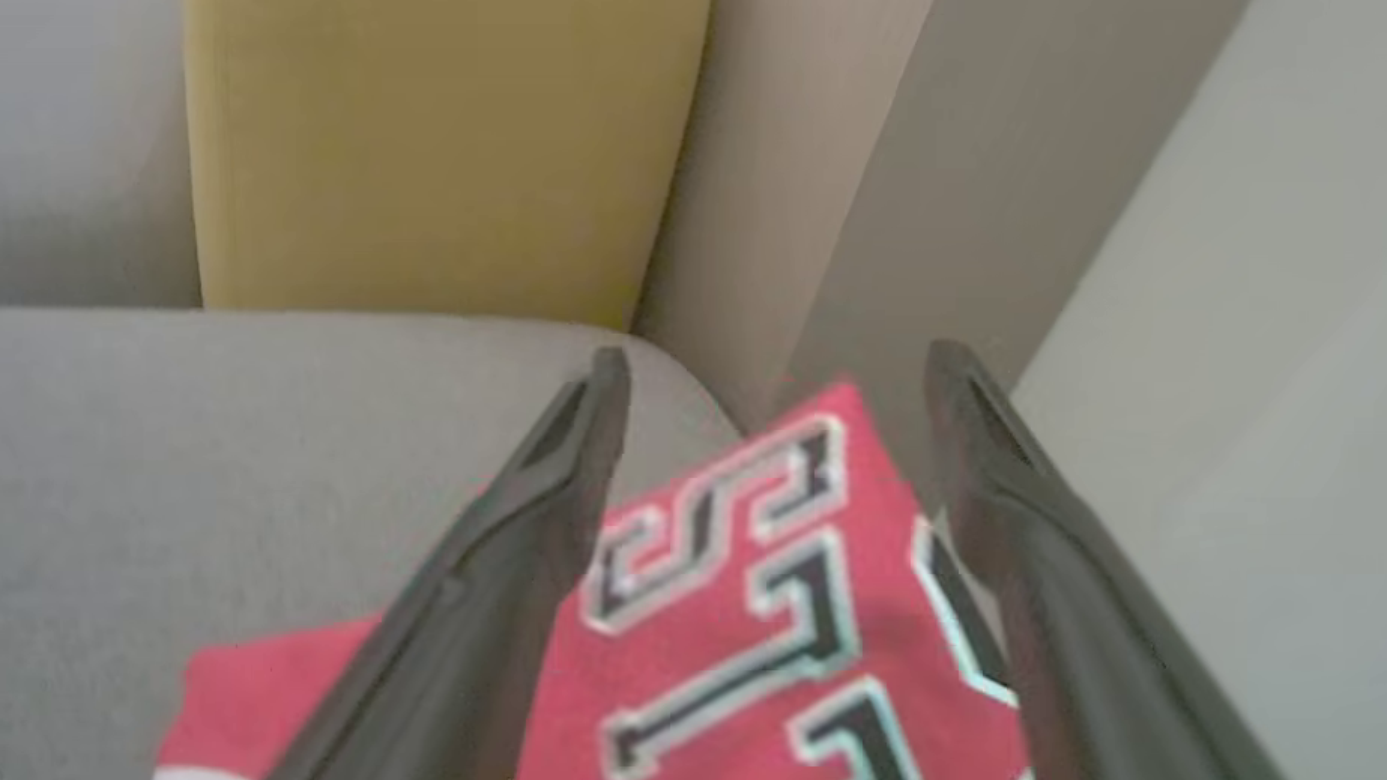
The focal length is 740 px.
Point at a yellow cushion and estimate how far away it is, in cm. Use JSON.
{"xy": [436, 8], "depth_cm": 41.0}
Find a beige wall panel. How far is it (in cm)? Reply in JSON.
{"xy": [947, 8], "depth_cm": 35.9}
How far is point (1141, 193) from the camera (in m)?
0.512
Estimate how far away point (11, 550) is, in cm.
24.6
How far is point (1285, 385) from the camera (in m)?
0.441
